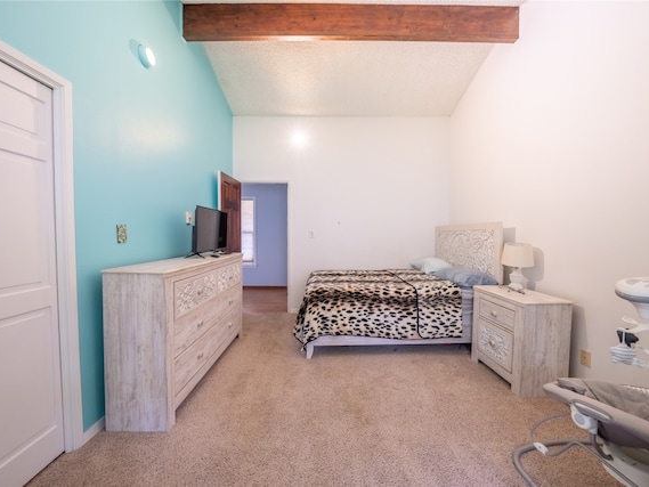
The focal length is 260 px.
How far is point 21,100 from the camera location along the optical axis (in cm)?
119

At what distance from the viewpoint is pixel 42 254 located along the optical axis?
129cm

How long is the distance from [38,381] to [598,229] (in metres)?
3.48

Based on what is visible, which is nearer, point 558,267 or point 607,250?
point 607,250

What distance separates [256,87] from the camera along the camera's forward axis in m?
3.48

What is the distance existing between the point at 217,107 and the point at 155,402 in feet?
11.0

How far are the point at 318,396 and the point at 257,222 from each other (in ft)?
14.5

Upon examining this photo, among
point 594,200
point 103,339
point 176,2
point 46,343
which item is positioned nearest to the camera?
point 46,343

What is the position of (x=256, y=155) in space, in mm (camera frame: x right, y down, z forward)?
(-1072, -1369, 4030)

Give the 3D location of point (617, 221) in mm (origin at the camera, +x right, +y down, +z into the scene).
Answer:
(1918, -143, 1716)

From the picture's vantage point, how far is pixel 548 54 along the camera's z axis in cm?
225

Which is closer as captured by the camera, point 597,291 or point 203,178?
point 597,291

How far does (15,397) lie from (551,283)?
3.53 m

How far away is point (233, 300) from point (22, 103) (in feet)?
6.55

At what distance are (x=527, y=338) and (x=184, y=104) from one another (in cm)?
364

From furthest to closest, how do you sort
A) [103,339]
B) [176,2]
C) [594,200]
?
[176,2] → [594,200] → [103,339]

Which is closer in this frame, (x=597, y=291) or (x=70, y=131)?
(x=70, y=131)

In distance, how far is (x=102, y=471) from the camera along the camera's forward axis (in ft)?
4.25

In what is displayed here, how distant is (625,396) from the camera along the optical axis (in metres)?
1.21

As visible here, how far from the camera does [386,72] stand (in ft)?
10.7

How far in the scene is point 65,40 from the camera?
1.36 meters

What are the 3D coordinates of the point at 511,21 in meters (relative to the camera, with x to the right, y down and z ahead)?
(1.84, -2.20, 2.57)

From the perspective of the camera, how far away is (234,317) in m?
2.74
